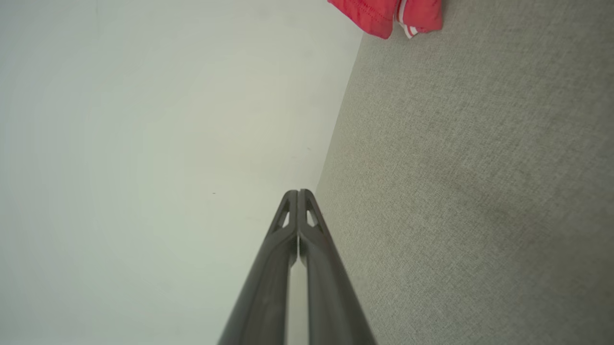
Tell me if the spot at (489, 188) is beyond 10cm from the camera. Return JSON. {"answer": true}
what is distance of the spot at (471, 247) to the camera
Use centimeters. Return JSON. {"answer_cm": 14.5}
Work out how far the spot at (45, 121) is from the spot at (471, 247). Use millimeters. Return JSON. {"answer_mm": 676}
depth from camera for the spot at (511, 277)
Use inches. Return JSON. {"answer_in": 4.8}
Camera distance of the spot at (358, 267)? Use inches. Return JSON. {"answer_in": 10.6}
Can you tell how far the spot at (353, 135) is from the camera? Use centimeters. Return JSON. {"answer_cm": 36.2}
